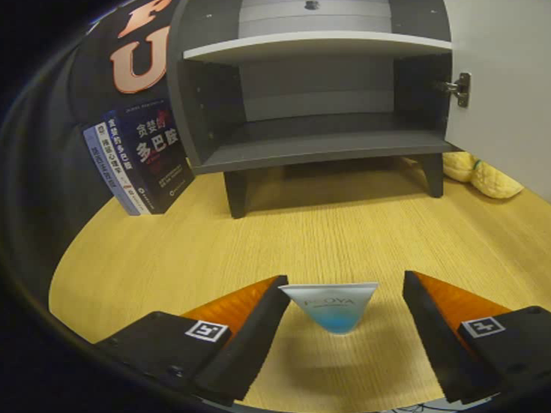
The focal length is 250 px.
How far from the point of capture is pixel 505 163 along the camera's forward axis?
0.114 m

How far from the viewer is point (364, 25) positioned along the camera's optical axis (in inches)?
8.33

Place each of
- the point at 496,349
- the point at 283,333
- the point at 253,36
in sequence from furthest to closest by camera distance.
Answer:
the point at 253,36 > the point at 283,333 > the point at 496,349

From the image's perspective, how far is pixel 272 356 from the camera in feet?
0.460

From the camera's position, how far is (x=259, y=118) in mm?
338

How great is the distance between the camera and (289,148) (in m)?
0.228

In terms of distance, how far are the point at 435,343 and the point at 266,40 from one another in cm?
24.1

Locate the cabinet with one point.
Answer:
(316, 98)

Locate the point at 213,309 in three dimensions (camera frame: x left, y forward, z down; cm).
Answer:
(3.3, 10.7, 5.5)

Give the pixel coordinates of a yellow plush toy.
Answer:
(481, 177)

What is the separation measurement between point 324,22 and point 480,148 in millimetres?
247

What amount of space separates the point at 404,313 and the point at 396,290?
2.3cm

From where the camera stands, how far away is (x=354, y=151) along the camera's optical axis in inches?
8.12

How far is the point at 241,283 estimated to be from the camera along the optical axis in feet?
0.650

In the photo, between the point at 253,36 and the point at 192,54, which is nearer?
the point at 192,54

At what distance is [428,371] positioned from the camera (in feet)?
0.327

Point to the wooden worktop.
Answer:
(339, 232)

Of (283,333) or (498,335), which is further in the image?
(283,333)

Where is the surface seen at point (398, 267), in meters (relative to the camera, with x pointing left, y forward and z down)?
(-0.095, 0.173, 0.058)

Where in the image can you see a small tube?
(333, 306)
